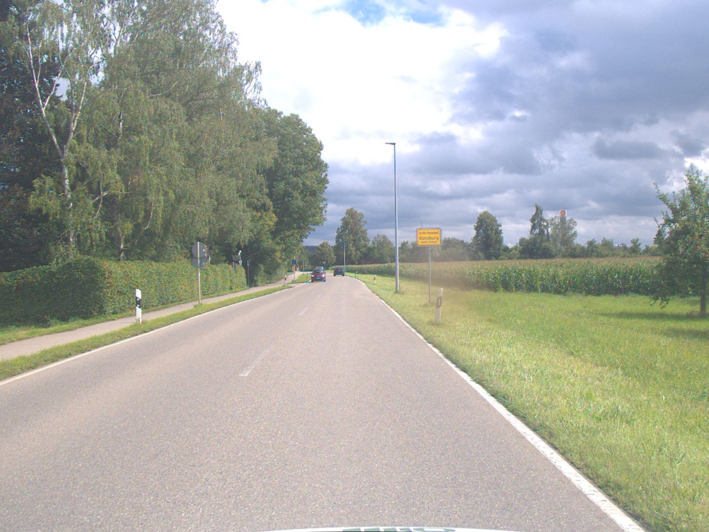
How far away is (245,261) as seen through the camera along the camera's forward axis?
79.5 meters

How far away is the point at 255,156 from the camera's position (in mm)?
61350

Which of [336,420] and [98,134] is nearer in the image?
[336,420]

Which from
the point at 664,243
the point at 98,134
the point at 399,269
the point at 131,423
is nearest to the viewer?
the point at 131,423

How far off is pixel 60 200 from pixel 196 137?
520 inches

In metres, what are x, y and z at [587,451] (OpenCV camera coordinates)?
(1.89, 1.43, 5.80)

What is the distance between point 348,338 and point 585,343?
4.83 meters

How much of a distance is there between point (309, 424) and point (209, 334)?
9.51 metres

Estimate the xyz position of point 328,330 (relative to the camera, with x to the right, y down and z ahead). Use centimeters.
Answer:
(-61, 145, 1688)

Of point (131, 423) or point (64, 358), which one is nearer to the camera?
point (131, 423)

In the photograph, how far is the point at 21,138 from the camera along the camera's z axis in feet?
127

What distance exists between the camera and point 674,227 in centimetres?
2852

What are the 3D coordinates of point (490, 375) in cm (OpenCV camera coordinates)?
(186, 142, 974)

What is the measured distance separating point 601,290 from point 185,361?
37124 mm

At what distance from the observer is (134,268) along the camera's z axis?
35010 millimetres

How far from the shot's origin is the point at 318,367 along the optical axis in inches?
426

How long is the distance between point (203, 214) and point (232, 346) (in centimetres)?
2927

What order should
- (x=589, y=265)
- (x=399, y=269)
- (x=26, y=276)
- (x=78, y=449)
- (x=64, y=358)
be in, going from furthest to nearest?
(x=589, y=265), (x=399, y=269), (x=26, y=276), (x=64, y=358), (x=78, y=449)

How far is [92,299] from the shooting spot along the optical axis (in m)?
30.8

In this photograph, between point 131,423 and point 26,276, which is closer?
point 131,423

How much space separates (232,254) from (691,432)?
74644 millimetres

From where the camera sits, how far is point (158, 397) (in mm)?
8370

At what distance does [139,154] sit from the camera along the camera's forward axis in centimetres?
3544
